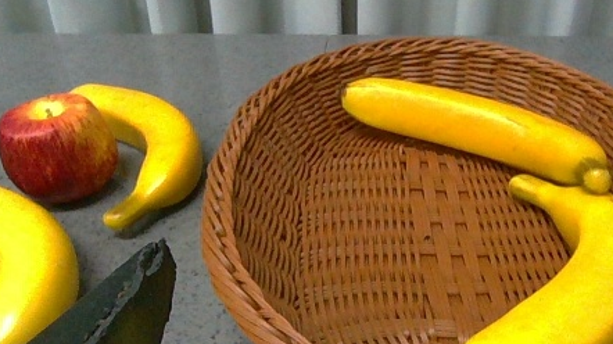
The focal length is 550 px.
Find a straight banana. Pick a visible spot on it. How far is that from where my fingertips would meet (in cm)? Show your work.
Where the fingertips would meet: at (379, 255), depth ≈ 10.0 cm
Straight banana: at (469, 125), depth ≈ 37.3 cm
Forward = object depth - fingertip depth = 37.3 - 10.0 = 27.3 cm
Right of the fingertips ≈ 8.2 cm
Down from the fingertips ≈ -2.7 cm
Distance = sqrt(forward^2 + right^2 + down^2) = sqrt(27.3^2 + 8.2^2 + (-2.7)^2) = 28.6 cm
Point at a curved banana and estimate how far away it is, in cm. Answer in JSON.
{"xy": [558, 328], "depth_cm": 21.7}
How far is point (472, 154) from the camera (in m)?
0.395
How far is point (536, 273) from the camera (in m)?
0.298
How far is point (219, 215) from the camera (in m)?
0.258
